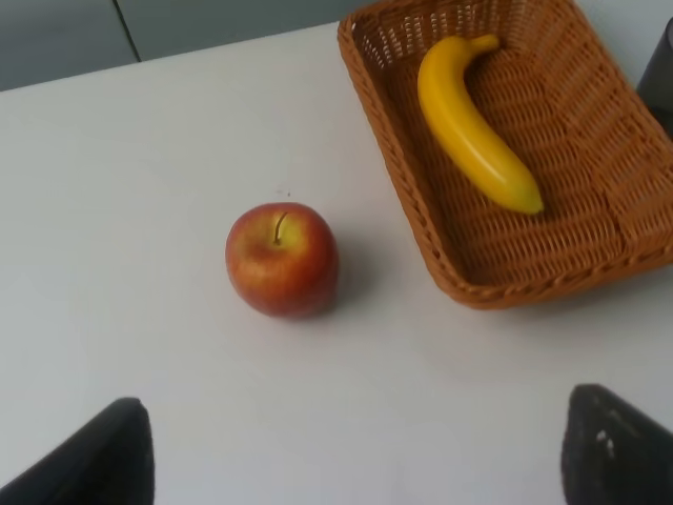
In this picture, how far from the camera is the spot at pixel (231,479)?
Around 42 centimetres.
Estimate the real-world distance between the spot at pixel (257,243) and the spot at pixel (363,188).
Around 14 centimetres.
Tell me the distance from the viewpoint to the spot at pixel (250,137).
Around 56 centimetres.
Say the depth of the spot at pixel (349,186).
Around 53 centimetres.
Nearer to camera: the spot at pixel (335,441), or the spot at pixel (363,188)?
The spot at pixel (335,441).
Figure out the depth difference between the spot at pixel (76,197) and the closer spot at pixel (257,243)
Around 11 centimetres.
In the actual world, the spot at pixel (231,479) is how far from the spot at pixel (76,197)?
Around 27 centimetres.
